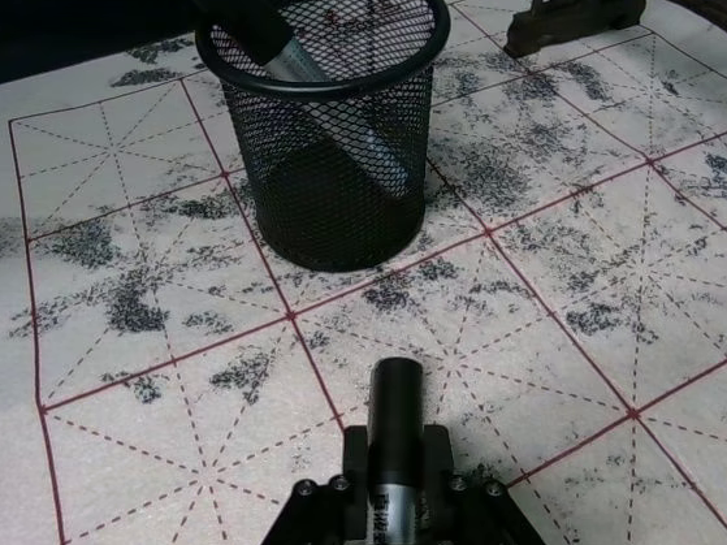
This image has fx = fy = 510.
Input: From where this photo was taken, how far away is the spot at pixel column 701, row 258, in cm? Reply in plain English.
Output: Somewhere near 23.3 cm.
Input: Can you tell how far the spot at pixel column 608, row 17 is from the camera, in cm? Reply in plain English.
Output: 34.2 cm from the camera.
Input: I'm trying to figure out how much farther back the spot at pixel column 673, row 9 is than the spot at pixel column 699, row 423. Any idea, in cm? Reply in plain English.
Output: 17.8 cm, approximately.
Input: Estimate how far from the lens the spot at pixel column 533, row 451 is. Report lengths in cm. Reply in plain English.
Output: Around 18.6 cm.
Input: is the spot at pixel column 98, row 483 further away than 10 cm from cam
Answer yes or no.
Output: yes
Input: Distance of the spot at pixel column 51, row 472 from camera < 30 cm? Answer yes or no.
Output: yes
